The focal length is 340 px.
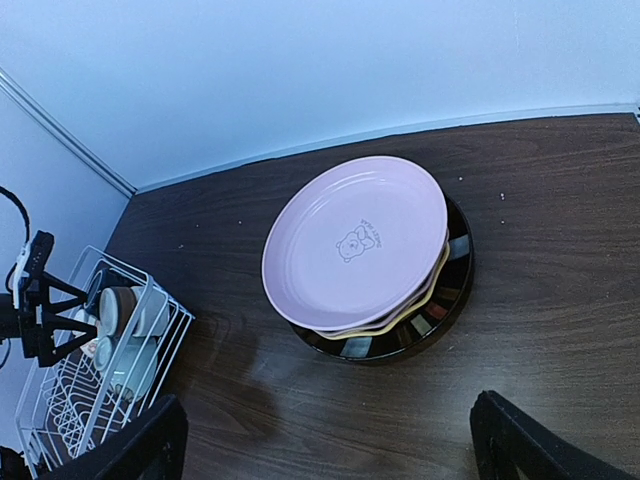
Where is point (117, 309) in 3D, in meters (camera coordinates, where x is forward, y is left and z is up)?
(0.373, 0.265, -0.092)

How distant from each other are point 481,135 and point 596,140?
0.524 feet

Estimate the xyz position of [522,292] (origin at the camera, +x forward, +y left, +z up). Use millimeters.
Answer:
(287, -191, -53)

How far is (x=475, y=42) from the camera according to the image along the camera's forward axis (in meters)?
0.35

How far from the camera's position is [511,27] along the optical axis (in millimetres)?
314

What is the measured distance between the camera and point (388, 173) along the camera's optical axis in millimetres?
352

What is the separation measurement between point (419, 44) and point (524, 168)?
20.4 cm

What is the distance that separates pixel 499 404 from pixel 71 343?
0.43 metres

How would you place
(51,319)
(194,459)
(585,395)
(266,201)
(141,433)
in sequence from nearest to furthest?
(141,433)
(585,395)
(51,319)
(194,459)
(266,201)

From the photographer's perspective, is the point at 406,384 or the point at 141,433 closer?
the point at 141,433

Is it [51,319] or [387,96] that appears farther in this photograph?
[387,96]

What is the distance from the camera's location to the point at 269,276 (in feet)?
1.16

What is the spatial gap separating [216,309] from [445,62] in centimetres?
46.2

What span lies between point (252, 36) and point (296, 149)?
213mm

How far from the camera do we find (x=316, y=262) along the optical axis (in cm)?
35.5

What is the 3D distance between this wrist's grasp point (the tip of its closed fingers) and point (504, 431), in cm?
5.1

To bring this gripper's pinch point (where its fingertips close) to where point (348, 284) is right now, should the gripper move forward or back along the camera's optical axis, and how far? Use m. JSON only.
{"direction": "forward", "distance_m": 0.229}

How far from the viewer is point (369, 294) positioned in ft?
0.99

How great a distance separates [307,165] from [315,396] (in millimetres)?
349

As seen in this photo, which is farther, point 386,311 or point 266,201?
point 266,201

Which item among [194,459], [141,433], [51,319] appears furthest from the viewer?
[194,459]

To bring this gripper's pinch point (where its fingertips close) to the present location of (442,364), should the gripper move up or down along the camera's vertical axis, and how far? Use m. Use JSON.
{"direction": "down", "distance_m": 0.064}

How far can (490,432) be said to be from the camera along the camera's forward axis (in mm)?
79

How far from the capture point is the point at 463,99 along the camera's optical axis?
42.8cm

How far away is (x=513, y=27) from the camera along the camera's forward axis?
0.31 m

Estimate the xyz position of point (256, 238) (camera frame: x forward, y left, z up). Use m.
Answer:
(0.498, 0.101, -0.001)

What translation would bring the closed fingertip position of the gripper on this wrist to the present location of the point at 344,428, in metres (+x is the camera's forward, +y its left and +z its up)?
(0.205, -0.018, -0.133)
